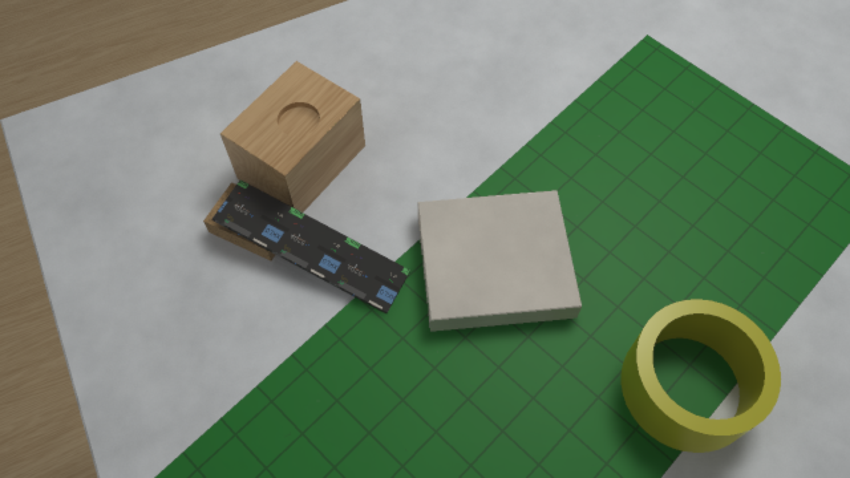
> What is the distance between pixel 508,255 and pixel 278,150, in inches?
7.7
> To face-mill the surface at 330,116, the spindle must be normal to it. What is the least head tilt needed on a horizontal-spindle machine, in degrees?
89
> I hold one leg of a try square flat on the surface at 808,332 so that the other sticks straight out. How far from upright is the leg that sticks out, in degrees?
0
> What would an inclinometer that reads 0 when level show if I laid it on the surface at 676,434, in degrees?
90
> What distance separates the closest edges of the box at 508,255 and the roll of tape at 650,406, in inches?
1.8
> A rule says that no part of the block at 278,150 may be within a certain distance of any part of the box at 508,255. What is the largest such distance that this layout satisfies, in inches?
3.1
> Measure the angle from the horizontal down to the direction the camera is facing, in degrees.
61
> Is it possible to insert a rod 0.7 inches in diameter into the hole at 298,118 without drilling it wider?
yes
